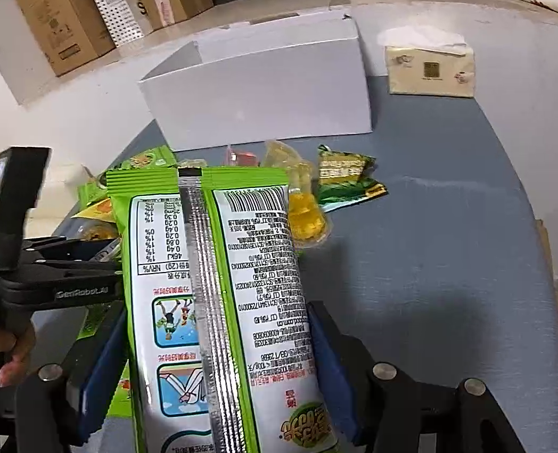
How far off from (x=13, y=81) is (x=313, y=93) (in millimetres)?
933

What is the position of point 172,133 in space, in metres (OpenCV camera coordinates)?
(-0.146, -0.131, 0.429)

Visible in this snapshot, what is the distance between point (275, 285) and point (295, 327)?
16 millimetres

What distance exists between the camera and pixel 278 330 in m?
0.101

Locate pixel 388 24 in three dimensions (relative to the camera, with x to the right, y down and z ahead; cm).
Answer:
(19.2, -31.5, 43.1)

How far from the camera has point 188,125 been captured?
41.4cm

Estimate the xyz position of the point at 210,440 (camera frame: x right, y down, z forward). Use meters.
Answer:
(-0.017, 0.062, 0.078)

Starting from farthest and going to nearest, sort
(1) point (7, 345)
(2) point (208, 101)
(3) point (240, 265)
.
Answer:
(2) point (208, 101) > (1) point (7, 345) > (3) point (240, 265)

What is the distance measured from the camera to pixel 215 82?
1.182ft

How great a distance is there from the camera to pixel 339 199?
0.990 feet

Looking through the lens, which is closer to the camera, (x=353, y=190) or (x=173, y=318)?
(x=173, y=318)

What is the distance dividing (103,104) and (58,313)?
58.7 cm

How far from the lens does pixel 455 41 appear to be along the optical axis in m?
0.346

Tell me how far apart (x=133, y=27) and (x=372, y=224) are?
2.908 ft

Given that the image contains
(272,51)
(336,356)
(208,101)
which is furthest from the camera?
(208,101)

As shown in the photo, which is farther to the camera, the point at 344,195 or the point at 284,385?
the point at 344,195

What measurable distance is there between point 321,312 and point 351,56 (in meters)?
0.300

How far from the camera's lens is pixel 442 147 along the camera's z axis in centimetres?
33.4

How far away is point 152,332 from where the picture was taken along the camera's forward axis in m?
0.090

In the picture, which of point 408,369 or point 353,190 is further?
point 353,190

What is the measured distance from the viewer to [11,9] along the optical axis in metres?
0.590

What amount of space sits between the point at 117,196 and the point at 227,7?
0.902 m

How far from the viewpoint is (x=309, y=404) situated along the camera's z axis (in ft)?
0.299
